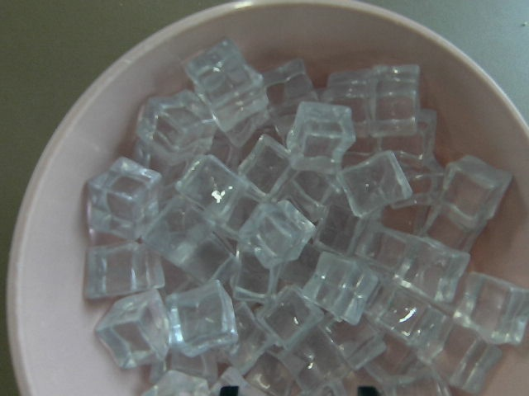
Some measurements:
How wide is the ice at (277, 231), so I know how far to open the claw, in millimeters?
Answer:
29 mm
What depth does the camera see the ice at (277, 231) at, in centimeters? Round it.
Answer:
17 cm
